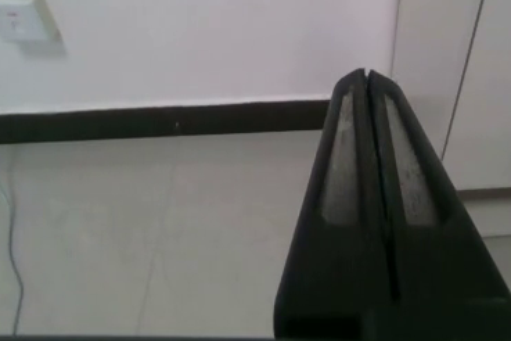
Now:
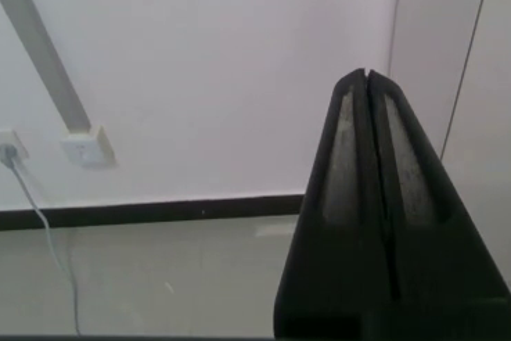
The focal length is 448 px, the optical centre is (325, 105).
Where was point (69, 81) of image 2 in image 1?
out of view
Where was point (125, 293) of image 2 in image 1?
[74, 217]
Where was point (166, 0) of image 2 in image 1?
out of view
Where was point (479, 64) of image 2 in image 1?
out of view
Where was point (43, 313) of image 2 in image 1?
out of view
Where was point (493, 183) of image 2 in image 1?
out of view
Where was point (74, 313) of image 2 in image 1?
[6, 241]
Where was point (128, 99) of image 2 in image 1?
out of view
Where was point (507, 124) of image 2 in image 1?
out of view
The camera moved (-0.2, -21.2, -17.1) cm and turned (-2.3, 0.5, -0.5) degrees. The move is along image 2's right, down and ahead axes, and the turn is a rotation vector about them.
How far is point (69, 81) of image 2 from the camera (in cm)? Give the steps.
Match in image 1: out of view, so can't triangulate
Estimated depth ≈ 67.3 cm
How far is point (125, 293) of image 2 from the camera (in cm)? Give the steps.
Match in image 1: (74, 217)
Lens distortion: small
With the camera's turn undone = (74, 217) rotated by (2.3, -0.5, 0.5) degrees = (70, 196)
Parallax in y = 196 - 293 = -97 px
Pixels from centre = 196 - 105 = 91 px
Depth = (focal length · move down - pixels from centre · move ahead) / parallax = (448 · (-21.2) - 91 · (-17.1)) / (-97) = (-9497.6 - (-1556.1)) / (-97) = -7941.5 / (-97) = 81.9 cm
